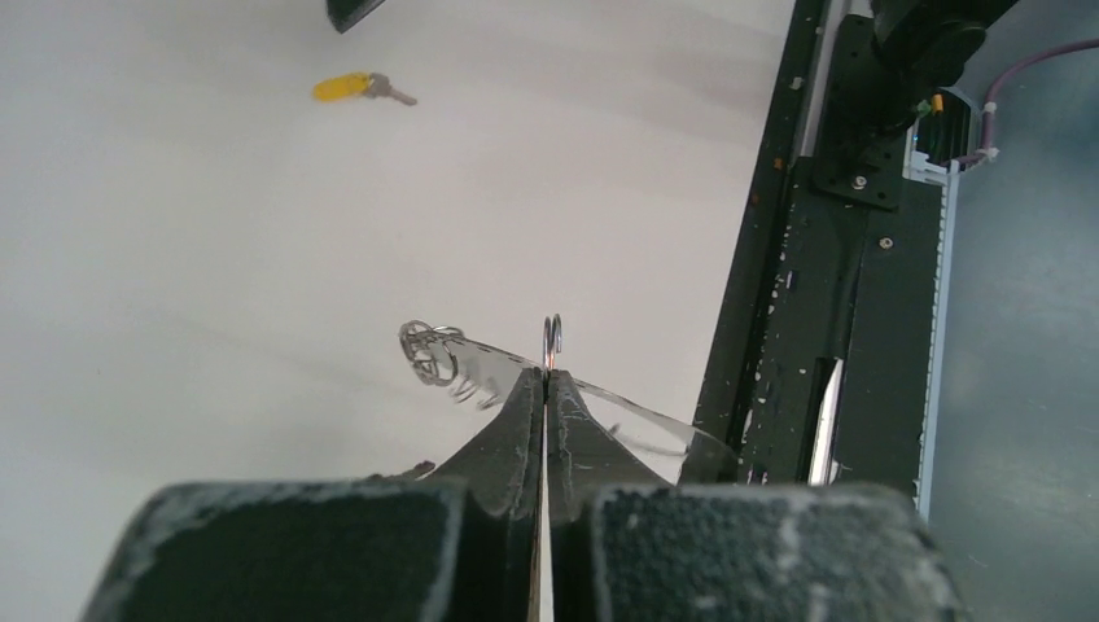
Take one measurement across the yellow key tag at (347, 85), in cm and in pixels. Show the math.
Real size ≈ 5.0 cm
Edges: (313, 93), (370, 80)
Size in pixels = √((370 - 313)² + (93 - 80)²) = 58 px
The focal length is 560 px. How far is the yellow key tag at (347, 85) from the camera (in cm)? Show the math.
Distance = focal length × real size / size in pixels = 560 × 5.0 / 58 = 48.3 cm
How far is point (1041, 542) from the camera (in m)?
0.36
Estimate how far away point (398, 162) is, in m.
0.46
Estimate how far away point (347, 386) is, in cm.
39.2
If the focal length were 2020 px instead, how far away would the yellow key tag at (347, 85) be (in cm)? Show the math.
Distance = focal length × real size / size in pixels = 2020 × 5.0 / 58 = 174.1 cm
